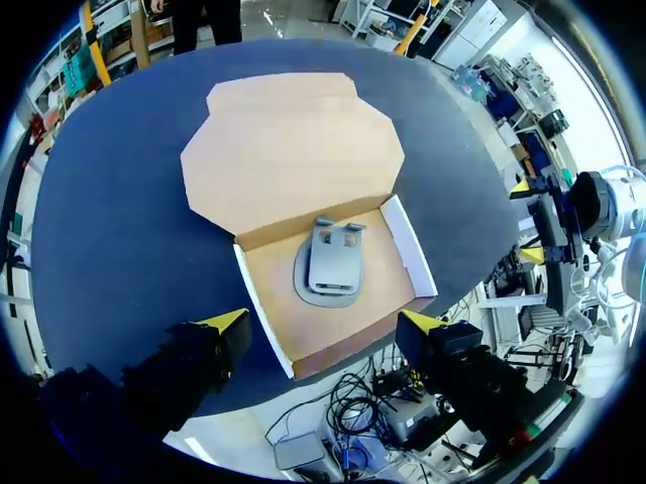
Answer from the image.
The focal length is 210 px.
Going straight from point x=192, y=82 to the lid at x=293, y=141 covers 0.28m.
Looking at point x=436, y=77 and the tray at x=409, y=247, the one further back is point x=436, y=77.
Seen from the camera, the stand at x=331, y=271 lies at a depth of 0.23m.
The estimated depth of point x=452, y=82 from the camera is 2.36m.
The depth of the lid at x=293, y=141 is 0.22m.
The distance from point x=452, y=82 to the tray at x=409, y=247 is 3.91m.
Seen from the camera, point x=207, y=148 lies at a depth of 0.19m.
